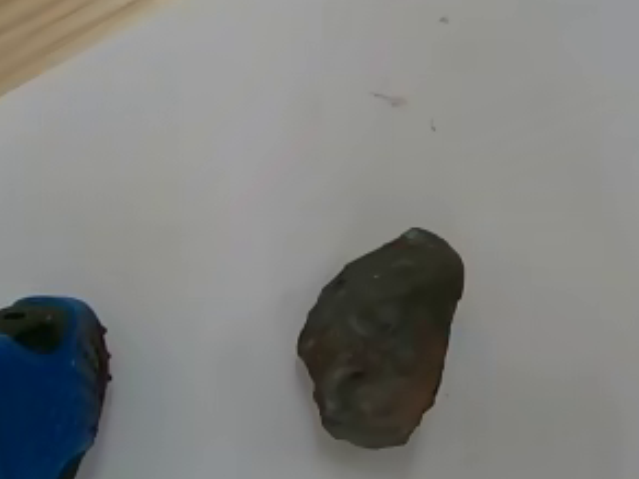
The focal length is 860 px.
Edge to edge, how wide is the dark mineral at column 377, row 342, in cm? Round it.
~2 centimeters

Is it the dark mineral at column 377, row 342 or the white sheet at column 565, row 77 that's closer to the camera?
The dark mineral

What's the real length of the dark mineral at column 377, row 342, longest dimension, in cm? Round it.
~3 centimeters

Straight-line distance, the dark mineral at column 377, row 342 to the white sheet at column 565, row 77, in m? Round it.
~0.06 meters

